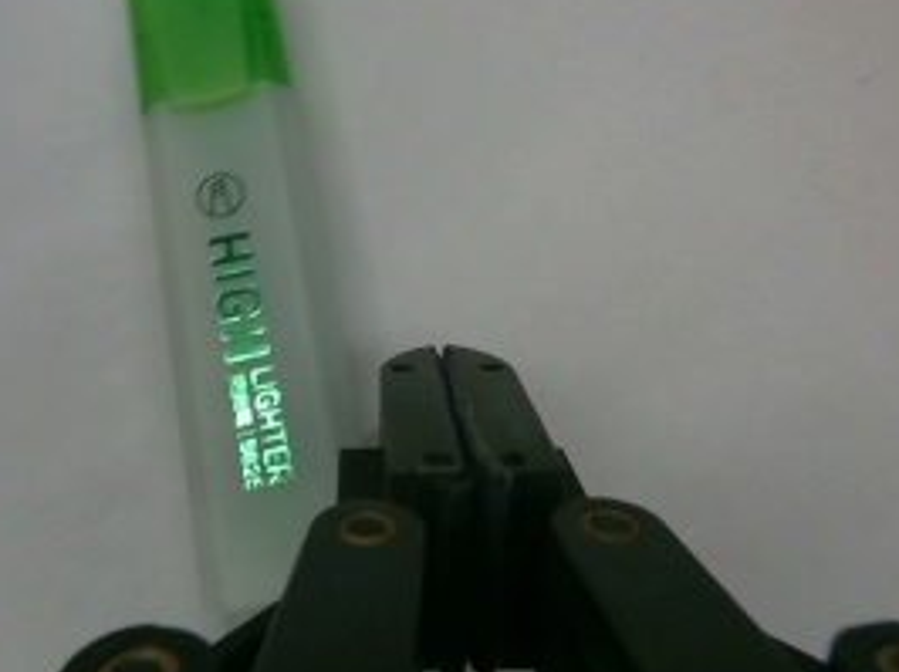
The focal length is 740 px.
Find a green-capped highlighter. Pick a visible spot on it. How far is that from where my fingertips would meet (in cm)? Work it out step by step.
Where the fingertips would meet: at (444, 407), depth ≈ 11.4 cm
Green-capped highlighter: at (258, 373), depth ≈ 11.6 cm
Forward = object depth - fingertip depth = 11.6 - 11.4 = 0.2 cm
Right of the fingertips ≈ -2.9 cm
Down from the fingertips ≈ -0.5 cm
Total distance = √(forward² + right² + down²) = √(0.2² + (-2.9)² + (-0.5)²) = 2.9 cm
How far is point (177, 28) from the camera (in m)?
0.126
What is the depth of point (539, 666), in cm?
7.9
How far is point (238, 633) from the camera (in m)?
0.067
